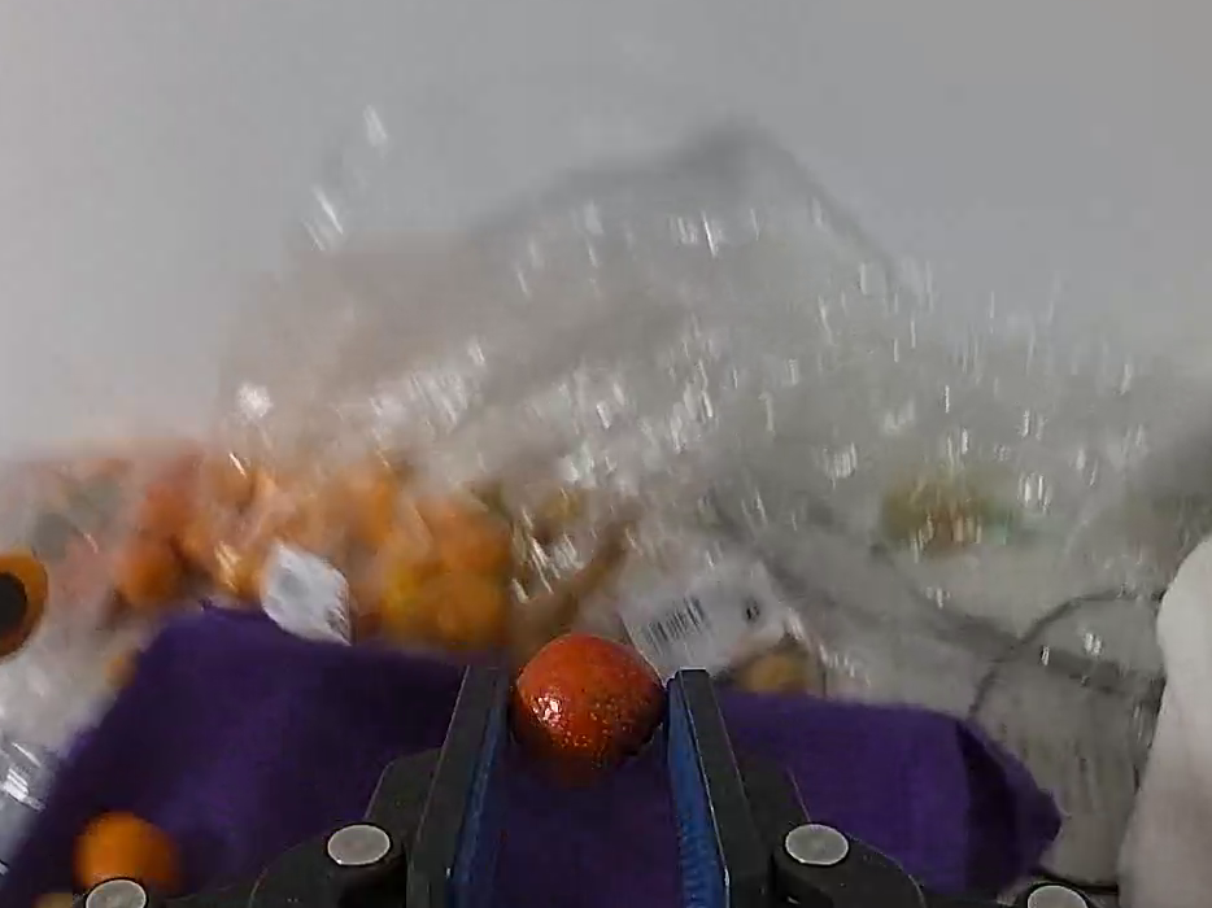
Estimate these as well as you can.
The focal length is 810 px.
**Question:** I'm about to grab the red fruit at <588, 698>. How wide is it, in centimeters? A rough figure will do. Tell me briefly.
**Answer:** The breadth of the red fruit at <588, 698> is about 2 cm.

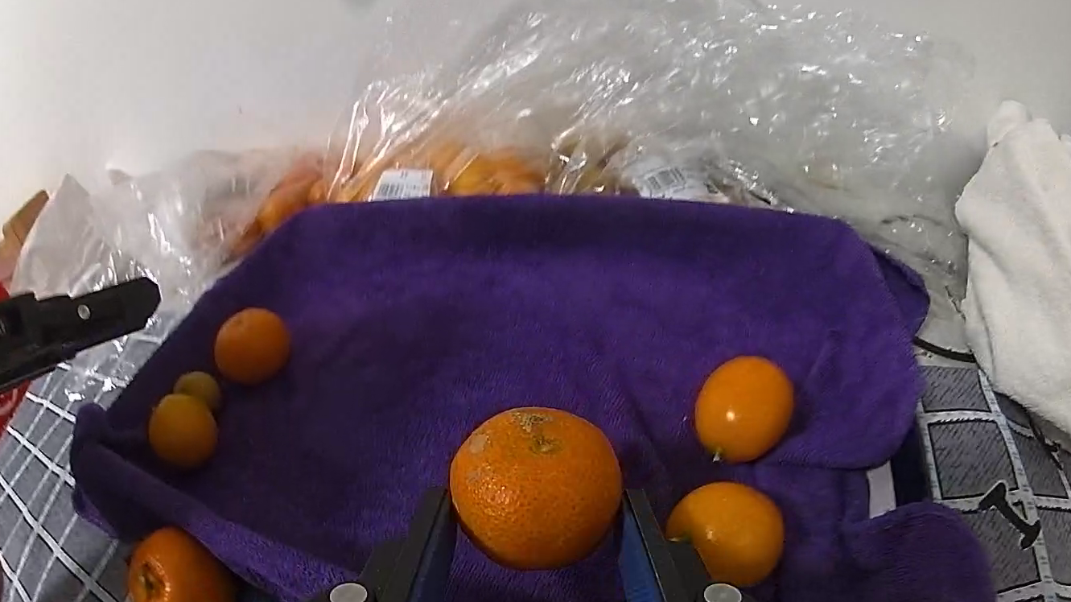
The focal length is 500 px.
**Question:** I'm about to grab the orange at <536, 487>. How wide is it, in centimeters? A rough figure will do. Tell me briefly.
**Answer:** The breadth of the orange at <536, 487> is about 4 cm.

